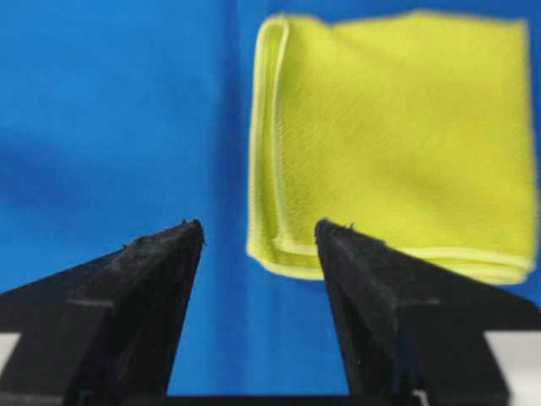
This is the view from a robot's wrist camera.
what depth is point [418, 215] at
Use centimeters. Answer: approx. 29.1 centimeters
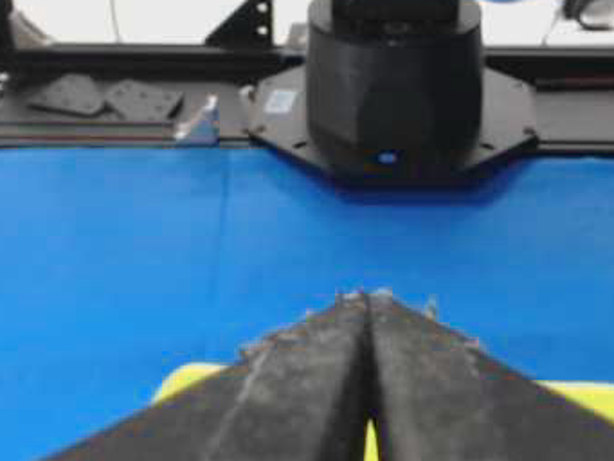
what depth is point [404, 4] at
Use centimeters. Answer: approx. 74.4 centimeters
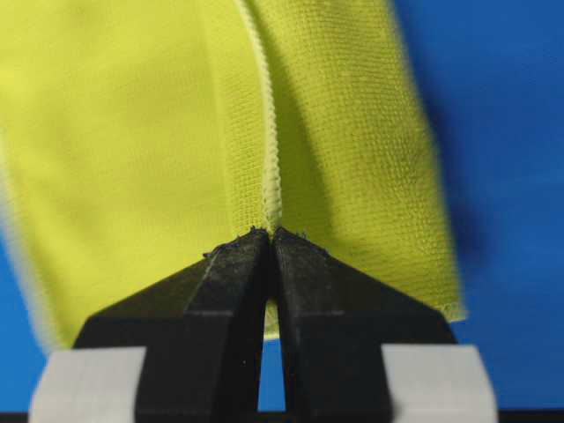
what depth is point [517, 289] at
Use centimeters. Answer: approx. 19.8 centimeters
